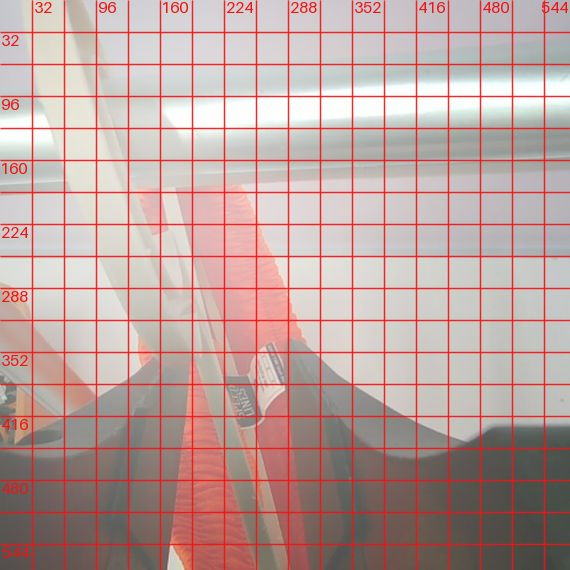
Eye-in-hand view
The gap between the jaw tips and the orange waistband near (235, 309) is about 0.06 metres.
